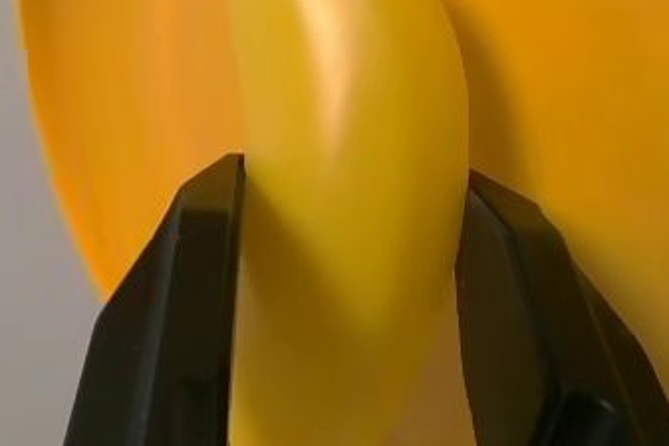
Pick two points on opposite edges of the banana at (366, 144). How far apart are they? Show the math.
True size ≈ 3.1 cm
Edge pixels: (247, 153), (466, 138)
Size in the image = √((466 − 247)² + (153 − 138)²) = 220 px
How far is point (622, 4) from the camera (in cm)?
11.3
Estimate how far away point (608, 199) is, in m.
0.125
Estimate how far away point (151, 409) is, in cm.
7.5
